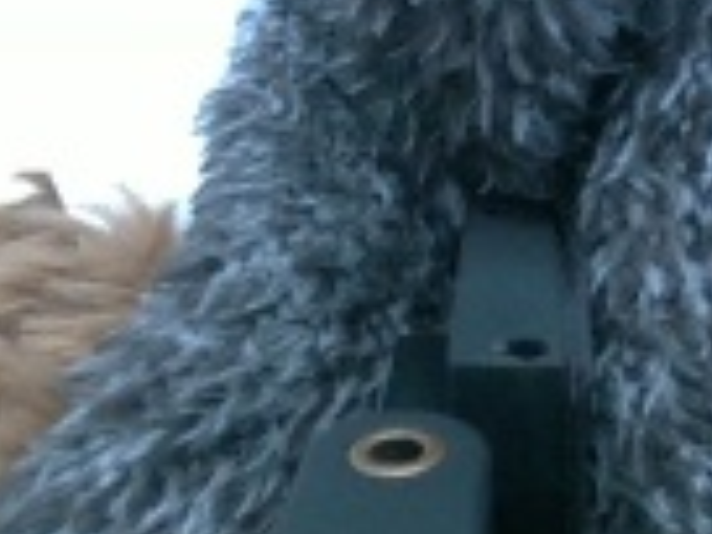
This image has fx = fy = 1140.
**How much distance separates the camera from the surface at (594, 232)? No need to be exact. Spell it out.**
nine centimetres

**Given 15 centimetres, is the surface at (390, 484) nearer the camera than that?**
yes

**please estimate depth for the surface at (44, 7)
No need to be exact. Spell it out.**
thirty-three centimetres

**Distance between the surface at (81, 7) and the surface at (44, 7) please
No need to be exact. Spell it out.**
one centimetre

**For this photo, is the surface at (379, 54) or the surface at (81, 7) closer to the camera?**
the surface at (379, 54)

